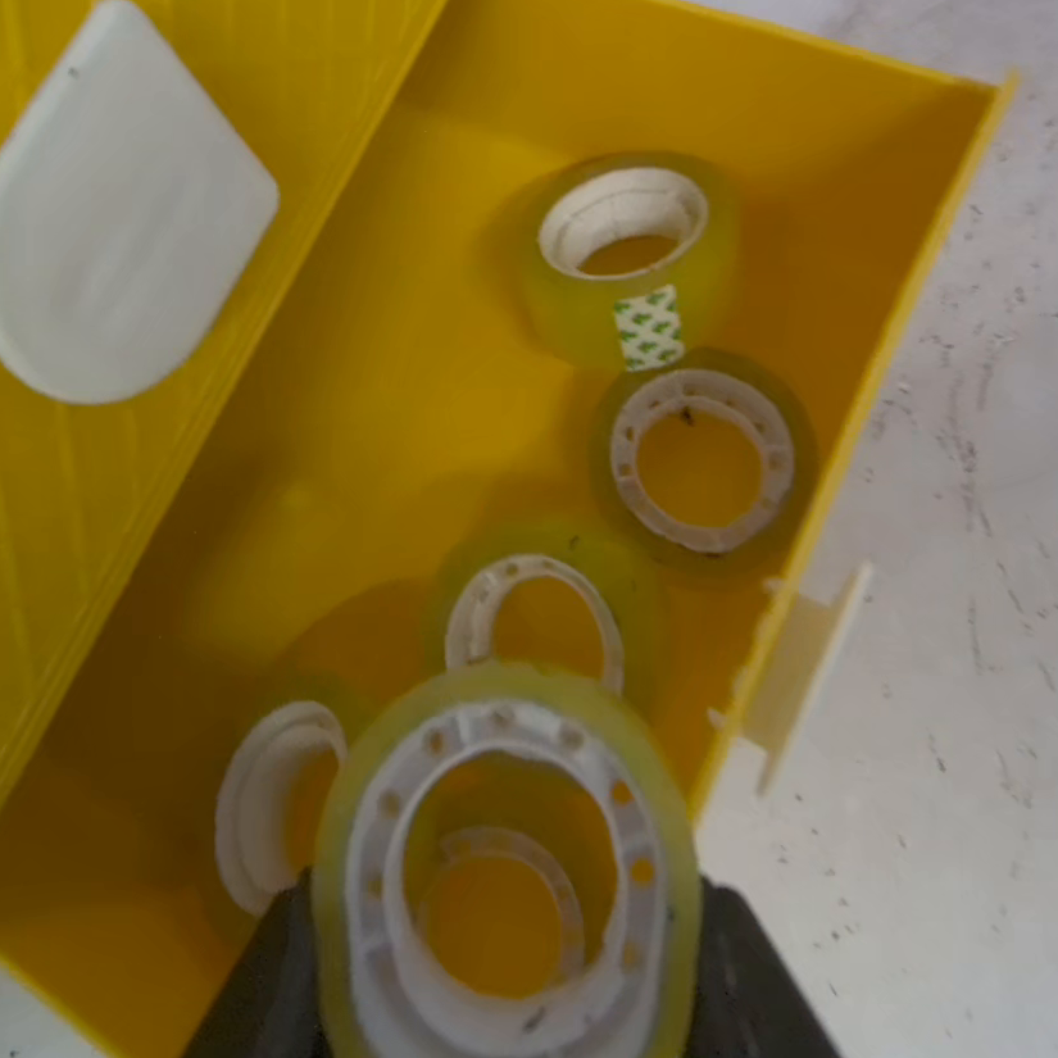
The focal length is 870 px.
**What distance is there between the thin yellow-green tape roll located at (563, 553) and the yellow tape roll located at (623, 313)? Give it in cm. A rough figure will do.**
5cm.

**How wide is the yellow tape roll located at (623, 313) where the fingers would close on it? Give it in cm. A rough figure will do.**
5cm.

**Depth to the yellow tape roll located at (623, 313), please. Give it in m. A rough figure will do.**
0.17m.

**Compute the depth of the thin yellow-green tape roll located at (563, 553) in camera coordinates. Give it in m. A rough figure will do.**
0.16m.

